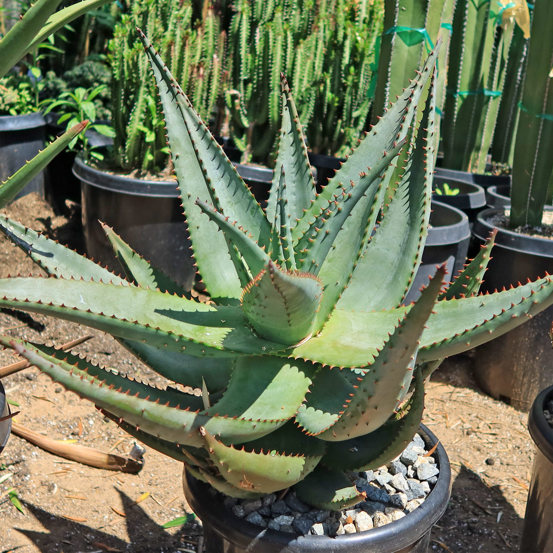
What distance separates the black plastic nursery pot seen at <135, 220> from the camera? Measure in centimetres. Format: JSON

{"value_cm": 194}

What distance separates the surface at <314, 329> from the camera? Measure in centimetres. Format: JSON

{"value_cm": 107}

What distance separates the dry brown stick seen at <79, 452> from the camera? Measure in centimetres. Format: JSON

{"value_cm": 148}

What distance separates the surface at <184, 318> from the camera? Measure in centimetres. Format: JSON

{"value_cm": 106}

